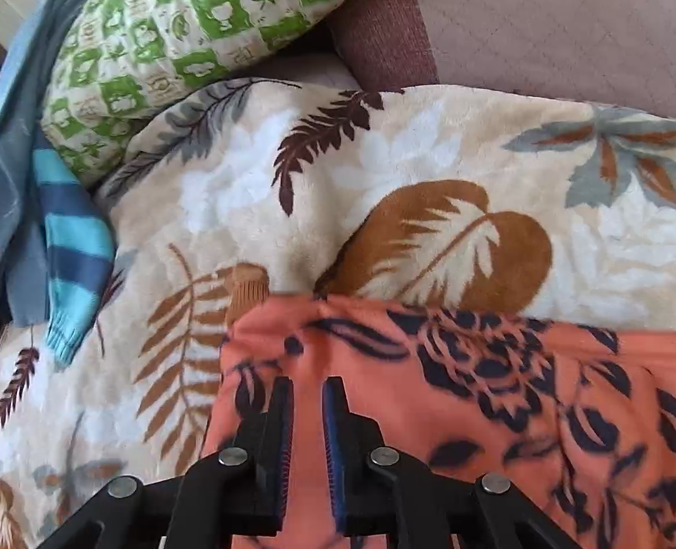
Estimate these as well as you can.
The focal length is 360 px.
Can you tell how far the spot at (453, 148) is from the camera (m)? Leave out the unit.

0.239

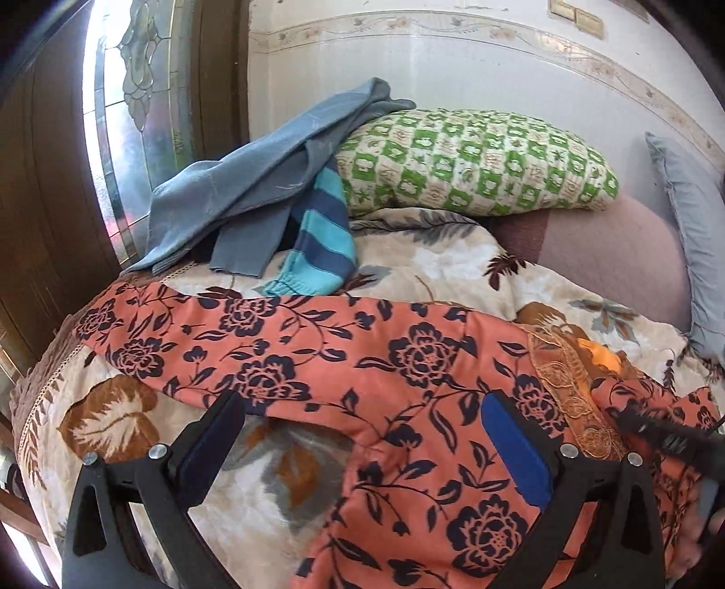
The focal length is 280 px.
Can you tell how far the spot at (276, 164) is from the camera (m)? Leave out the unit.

0.325

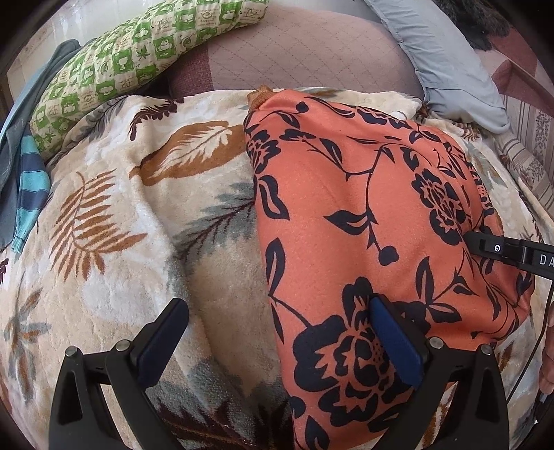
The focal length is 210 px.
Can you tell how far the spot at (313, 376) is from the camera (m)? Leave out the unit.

0.079

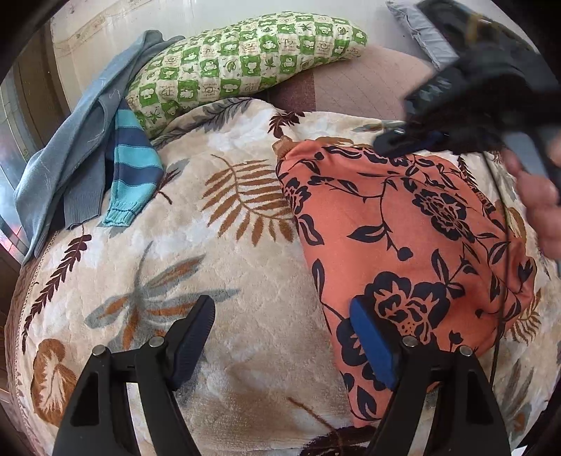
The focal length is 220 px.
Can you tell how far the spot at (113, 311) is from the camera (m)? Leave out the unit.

0.155

